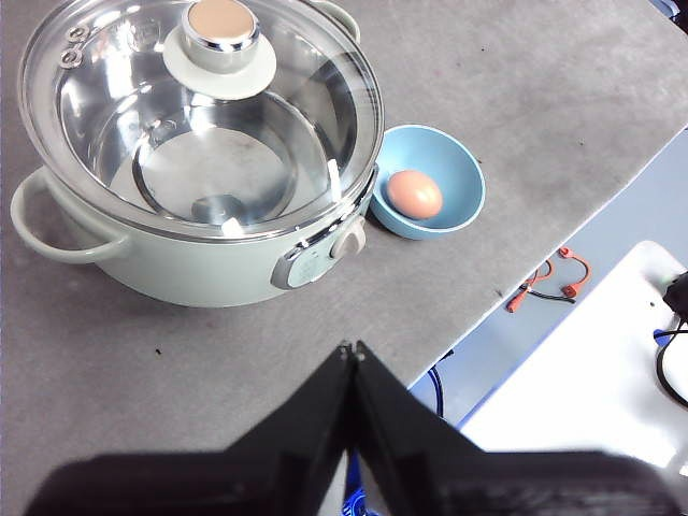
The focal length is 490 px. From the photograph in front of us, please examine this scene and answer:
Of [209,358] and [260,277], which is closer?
[260,277]

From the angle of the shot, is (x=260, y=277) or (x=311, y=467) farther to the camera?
(x=260, y=277)

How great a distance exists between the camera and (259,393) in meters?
0.39

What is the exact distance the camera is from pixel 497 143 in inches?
22.57

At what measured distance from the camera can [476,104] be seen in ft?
1.95

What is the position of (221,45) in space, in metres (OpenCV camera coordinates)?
(-0.076, -0.124, 0.286)

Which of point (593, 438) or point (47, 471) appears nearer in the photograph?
point (47, 471)

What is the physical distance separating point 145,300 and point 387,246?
223mm

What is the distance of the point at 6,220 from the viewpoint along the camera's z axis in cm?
40.9

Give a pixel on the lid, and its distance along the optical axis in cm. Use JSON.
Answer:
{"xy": [205, 119], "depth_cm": 43.3}

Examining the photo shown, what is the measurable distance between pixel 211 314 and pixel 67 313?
10.9 centimetres

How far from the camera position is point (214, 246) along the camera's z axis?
29.5 centimetres

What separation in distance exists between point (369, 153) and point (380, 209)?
0.09 metres

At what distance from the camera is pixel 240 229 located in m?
0.30

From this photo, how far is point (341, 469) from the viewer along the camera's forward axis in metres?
0.11

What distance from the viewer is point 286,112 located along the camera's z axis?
17.14 inches

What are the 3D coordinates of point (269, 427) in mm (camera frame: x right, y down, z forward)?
(-15, 30, 86)

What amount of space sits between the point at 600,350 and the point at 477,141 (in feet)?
0.86
